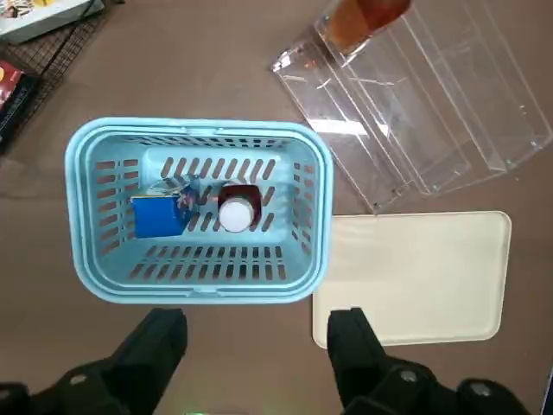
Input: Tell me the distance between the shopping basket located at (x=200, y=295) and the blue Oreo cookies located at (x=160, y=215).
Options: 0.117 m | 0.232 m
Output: 0.117 m
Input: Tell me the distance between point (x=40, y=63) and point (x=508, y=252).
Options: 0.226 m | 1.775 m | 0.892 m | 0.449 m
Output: 0.892 m
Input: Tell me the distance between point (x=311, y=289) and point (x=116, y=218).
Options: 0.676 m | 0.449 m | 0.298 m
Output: 0.298 m
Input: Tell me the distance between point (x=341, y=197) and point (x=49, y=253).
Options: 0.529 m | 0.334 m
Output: 0.529 m
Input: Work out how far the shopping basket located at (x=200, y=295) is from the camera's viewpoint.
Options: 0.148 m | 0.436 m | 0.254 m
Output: 0.436 m
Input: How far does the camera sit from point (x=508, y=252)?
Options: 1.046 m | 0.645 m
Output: 0.645 m
